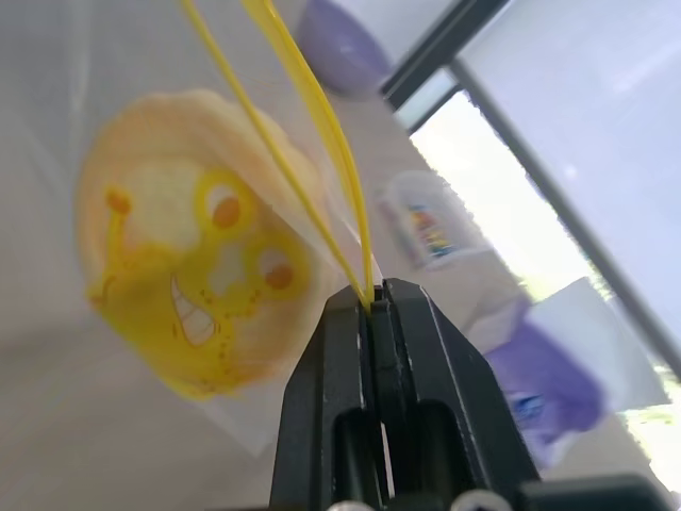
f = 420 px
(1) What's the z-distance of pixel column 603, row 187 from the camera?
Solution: ~63.0 centimetres.
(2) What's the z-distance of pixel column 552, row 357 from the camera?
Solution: ~32.5 centimetres.
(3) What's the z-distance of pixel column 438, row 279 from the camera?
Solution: ~41.7 centimetres.
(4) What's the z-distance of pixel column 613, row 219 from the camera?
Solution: ~62.3 centimetres.
